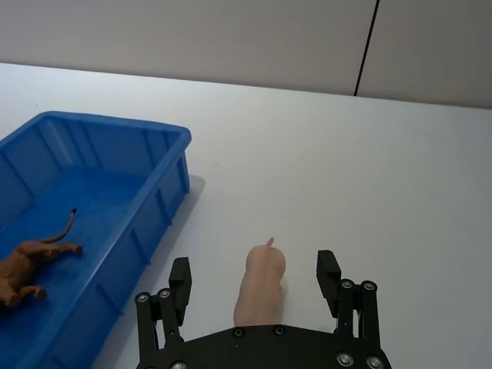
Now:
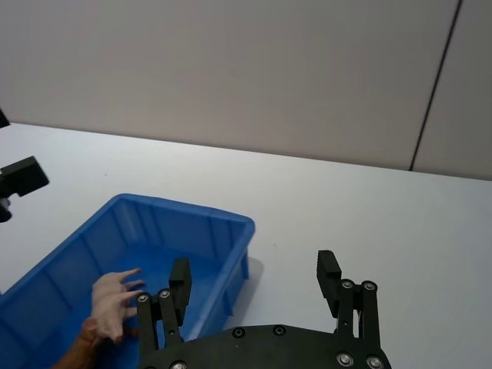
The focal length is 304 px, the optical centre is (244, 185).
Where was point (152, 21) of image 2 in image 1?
out of view
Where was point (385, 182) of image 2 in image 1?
[328, 105]
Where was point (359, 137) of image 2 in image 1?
[305, 61]
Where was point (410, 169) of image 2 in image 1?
[355, 94]
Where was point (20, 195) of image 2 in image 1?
out of view
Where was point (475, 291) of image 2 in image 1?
[400, 192]
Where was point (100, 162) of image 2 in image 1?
[30, 94]
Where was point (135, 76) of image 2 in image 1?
out of view
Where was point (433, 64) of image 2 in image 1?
out of view
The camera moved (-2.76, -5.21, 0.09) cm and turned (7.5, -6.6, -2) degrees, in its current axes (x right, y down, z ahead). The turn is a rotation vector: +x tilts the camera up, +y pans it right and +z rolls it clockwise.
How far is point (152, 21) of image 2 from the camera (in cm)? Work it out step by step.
In image 1: out of view, so can't triangulate
Depth by eye ≈ 48.4 cm
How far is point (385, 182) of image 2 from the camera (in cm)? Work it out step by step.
In image 1: (328, 105)
Lens distortion: small
With the camera's turn undone = (328, 105) rotated by (-7.5, 6.6, 2) degrees = (367, 148)
Disparity in y = 148 - 182 = -34 px
Pixels from centre = 148 - 185 = -37 px
Depth = (focal length * move down - pixels from centre * move ahead) / disparity = (304 * (-5.21) - (-37) * 0.09) / (-34) = (-1583.84 - (-3.33)) / (-34) = -1580.51 / (-34) = 46.5 cm
